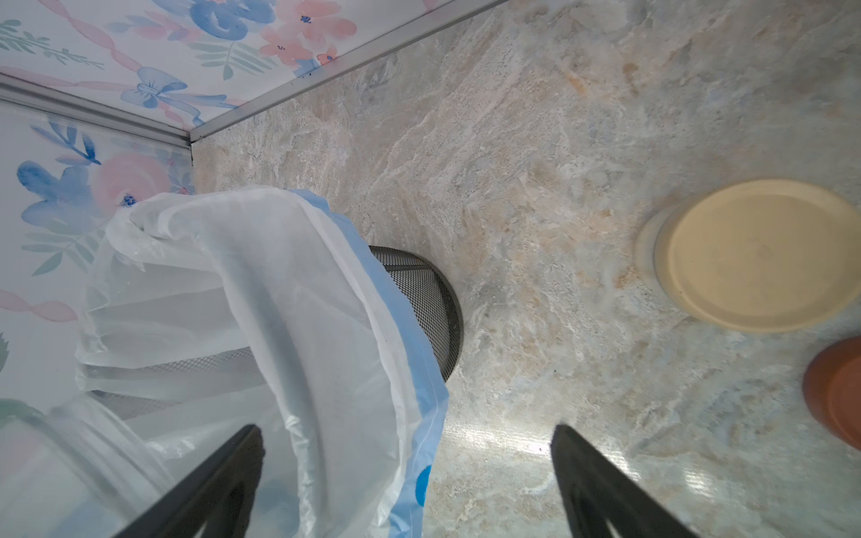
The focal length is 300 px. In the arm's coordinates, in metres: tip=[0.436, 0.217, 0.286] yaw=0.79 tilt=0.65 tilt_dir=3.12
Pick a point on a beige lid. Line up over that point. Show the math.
Beige lid: pixel (758, 251)
Spot straight below the gripper: (527, 316)
Gap right in the picture ≈ 0.137 m
Gap up in the picture ≈ 0.061 m
Picture right, in the arm's axes = (cos(yaw), sin(yaw)) = (cos(0.79), sin(0.79)) = (0.704, 0.710)
Picture up, in the arm's axes = (-sin(yaw), cos(yaw)) = (-0.710, 0.704)
Move = gap right × picture right + gap up × picture up = 0.137 × (0.704, 0.710) + 0.061 × (-0.710, 0.704) = (0.053, 0.140) m
New position = tip + move = (0.436, 0.217) + (0.053, 0.140) = (0.489, 0.357) m
Distance to move = √(0.053² + 0.140²) = 0.150 m
Lined up before the move (within 0.02 m)? 0.150 ≥ 0.02, so no
